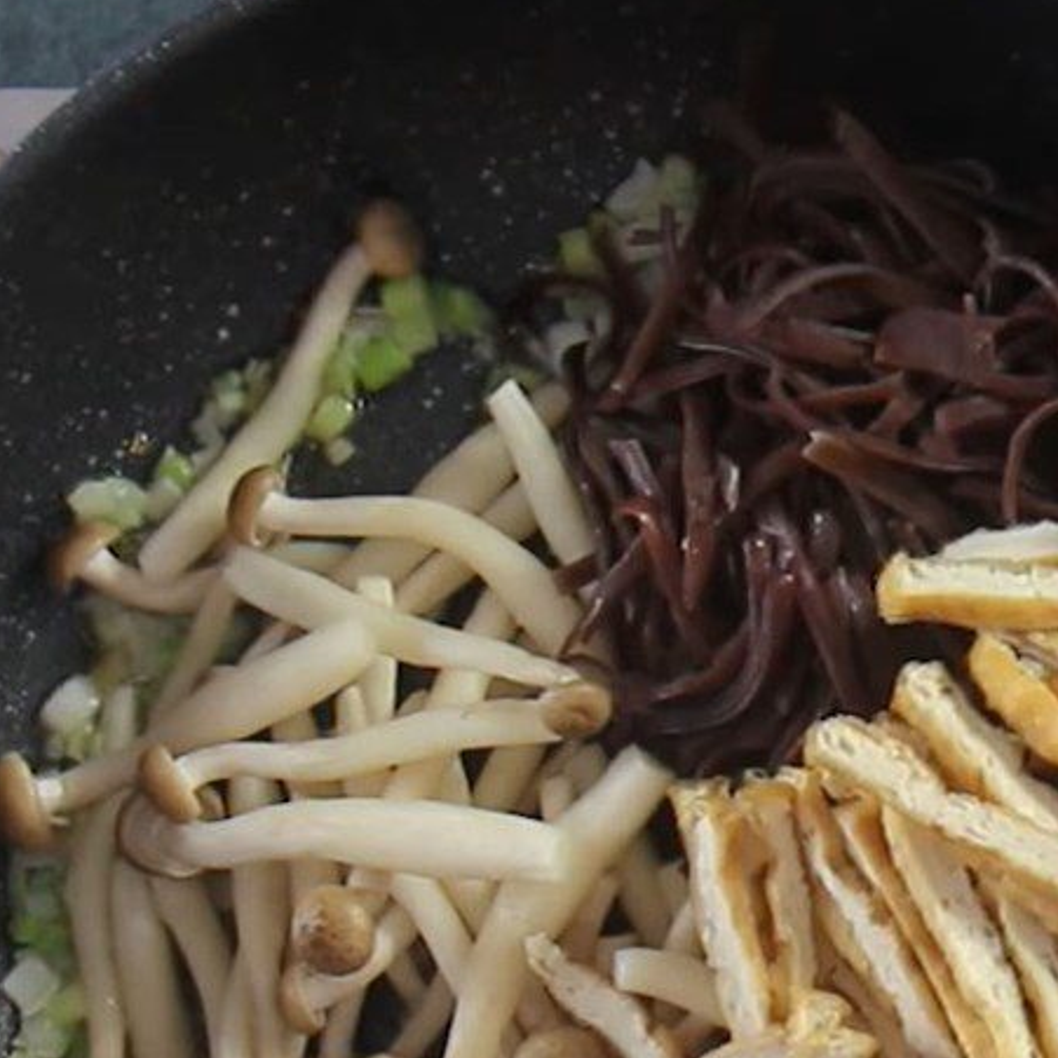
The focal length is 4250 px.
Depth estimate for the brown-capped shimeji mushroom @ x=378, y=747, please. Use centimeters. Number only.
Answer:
63.1
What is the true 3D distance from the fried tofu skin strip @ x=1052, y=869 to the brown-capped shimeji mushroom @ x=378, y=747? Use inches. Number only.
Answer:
4.3
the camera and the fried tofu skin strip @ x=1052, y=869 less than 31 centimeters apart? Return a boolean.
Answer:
False
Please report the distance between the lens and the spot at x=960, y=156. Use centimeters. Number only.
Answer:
65.3
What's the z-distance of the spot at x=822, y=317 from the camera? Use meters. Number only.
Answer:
0.634
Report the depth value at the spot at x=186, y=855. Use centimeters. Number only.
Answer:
63.2
